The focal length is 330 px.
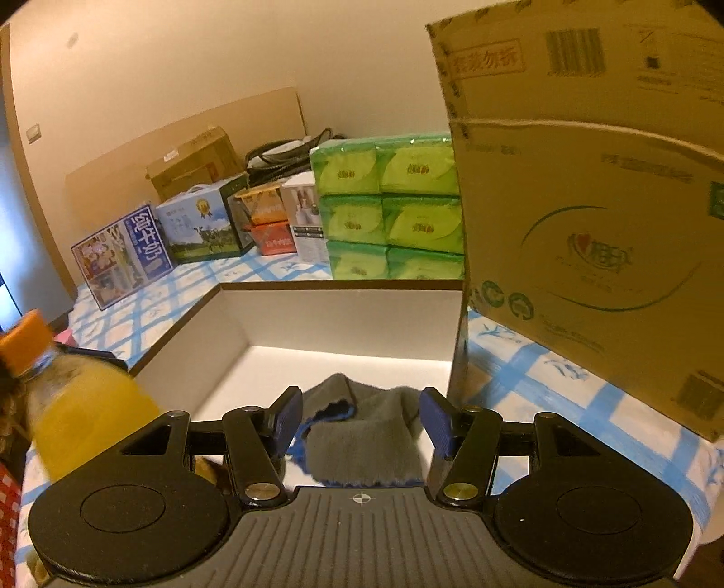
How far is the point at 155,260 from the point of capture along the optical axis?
86.9 centimetres

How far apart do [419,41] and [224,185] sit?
78.5 centimetres

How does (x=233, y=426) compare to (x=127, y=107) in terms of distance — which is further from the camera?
(x=127, y=107)

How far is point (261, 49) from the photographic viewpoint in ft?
4.552

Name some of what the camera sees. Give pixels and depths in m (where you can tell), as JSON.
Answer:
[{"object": "big cardboard carton", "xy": [588, 204], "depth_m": 0.245}, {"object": "orange cap", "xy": [26, 341]}]

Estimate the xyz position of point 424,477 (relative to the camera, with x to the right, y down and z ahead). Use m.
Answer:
(0.053, 0.138, 0.258)

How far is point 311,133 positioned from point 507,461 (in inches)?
72.59

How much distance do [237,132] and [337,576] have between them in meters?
1.873

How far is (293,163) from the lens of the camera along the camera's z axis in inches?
49.85

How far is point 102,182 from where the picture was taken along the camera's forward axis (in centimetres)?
120.4

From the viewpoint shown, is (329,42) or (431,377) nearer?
(431,377)

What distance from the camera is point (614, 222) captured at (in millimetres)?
230

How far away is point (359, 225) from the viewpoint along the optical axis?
0.540 m

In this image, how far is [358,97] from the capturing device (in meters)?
1.230

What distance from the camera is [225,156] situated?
1357 mm

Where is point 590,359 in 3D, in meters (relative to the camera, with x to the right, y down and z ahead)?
(0.260, 0.053, 0.320)

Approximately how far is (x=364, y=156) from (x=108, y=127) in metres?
1.586

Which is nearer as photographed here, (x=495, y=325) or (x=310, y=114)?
(x=495, y=325)
